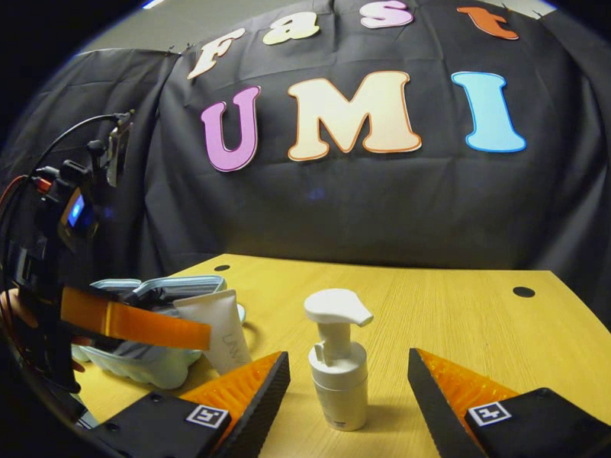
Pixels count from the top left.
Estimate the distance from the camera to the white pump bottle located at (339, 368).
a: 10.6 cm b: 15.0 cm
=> b
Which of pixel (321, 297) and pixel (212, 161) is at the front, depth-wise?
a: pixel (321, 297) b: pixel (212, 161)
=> a
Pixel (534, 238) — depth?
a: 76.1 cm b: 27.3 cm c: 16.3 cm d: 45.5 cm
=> d
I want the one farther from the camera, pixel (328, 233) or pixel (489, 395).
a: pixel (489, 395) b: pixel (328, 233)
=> b
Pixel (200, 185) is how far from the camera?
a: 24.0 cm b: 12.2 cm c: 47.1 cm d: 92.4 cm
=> d
